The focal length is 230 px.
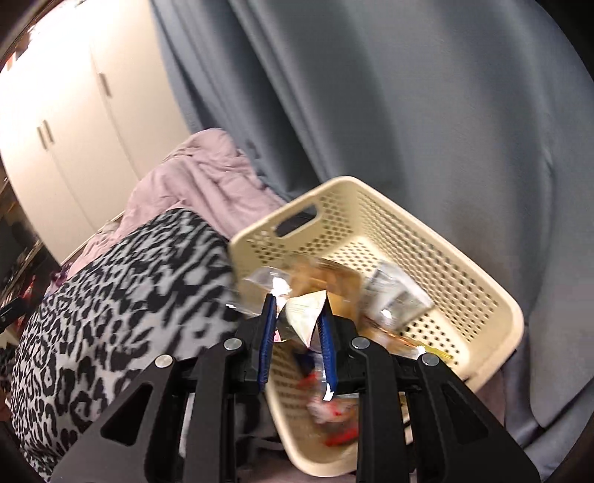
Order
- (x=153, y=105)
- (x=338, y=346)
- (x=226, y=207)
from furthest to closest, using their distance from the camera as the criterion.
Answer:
(x=153, y=105), (x=226, y=207), (x=338, y=346)

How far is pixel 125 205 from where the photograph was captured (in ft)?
3.553

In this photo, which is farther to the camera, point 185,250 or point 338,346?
point 185,250

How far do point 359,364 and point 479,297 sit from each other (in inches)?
6.18

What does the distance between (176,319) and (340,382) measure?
16.5cm

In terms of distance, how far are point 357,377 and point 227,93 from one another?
0.588 metres

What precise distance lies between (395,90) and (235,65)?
0.259 metres

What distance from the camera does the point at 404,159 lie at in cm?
28.3

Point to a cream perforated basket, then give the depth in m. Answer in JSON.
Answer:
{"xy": [427, 260], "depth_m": 0.208}

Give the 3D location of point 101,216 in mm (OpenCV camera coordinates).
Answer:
(-1181, -168, 1020)

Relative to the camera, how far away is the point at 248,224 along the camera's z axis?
1.853 feet

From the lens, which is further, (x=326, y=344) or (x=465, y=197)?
(x=465, y=197)

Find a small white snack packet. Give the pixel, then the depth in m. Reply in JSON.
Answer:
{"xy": [303, 316], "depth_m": 0.104}

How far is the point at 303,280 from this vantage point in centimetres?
18.6

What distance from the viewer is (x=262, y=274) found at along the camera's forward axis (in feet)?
0.622

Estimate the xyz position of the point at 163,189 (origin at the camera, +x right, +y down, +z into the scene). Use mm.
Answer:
(-479, -199, 718)

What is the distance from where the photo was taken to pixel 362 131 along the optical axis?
27.5cm

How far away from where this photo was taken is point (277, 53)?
0.221m

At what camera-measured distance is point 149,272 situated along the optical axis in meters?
0.240
